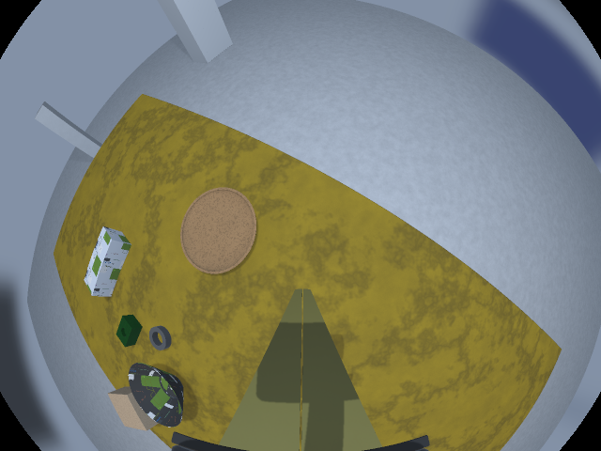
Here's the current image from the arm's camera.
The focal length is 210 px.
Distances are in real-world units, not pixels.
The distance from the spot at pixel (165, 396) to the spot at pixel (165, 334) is 16.7 centimetres.
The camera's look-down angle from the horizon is 75 degrees.
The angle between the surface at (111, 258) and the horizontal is 90 degrees.
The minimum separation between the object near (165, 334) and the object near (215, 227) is 16.6 centimetres.
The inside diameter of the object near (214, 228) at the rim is 16.0 centimetres.
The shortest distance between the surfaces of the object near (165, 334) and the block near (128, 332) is 4.3 centimetres.
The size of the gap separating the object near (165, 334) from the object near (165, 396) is 4.2 centimetres.
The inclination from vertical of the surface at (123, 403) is 90 degrees.
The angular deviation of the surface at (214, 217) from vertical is 90 degrees.
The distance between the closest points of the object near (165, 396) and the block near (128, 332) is 7.4 centimetres.
